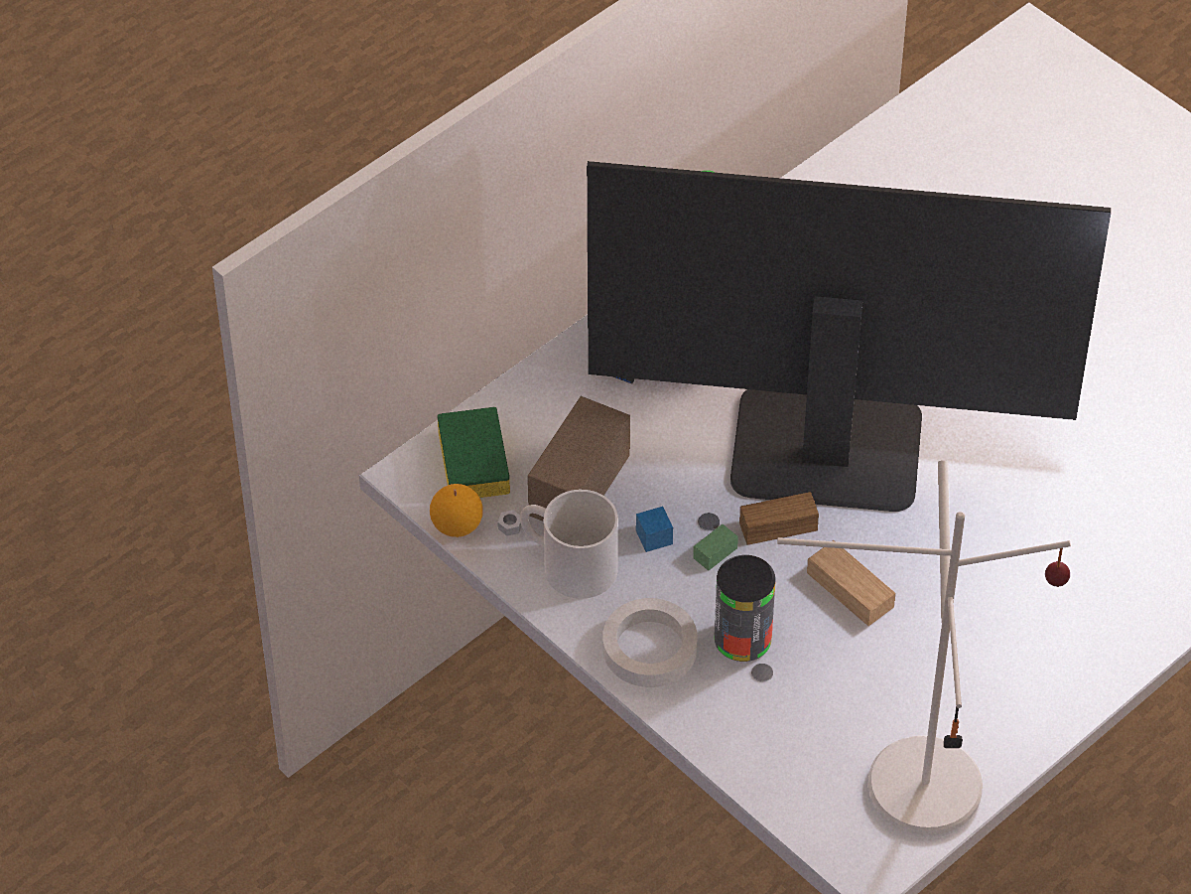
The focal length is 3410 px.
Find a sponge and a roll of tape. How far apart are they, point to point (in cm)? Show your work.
Sponge: pixel (474, 451), depth ≈ 404.6 cm
Roll of tape: pixel (643, 670), depth ≈ 385.7 cm
Difference across the image ≈ 31.6 cm
Depth difference = 404.6 − 385.7 = 18.9 cm
Straight-line distance = √(difference across the image² + depth difference²) = √(31.6² + 18.9²) = 36.8 cm
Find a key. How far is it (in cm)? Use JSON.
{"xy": [953, 739], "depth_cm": 345.2}
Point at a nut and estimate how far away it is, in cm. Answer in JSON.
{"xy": [509, 527], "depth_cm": 399.8}
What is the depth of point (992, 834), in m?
4.785
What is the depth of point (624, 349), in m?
3.984
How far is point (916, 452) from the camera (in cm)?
407.3
